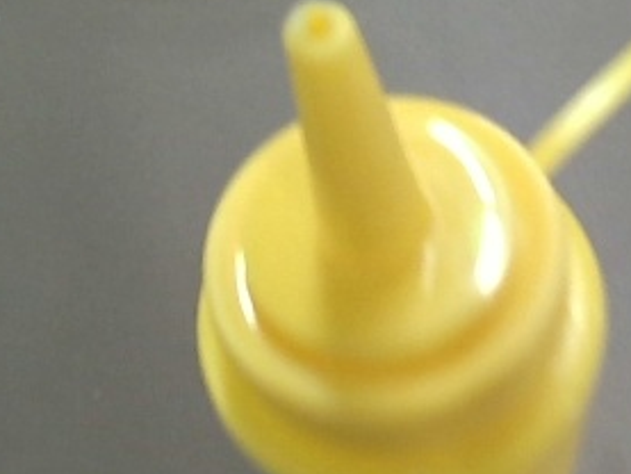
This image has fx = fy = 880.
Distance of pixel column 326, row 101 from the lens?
~6.5cm
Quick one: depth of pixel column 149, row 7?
~32.4cm
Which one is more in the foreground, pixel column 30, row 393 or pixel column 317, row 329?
pixel column 317, row 329
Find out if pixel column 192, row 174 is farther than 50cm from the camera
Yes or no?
no
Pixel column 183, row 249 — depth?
~27.2cm
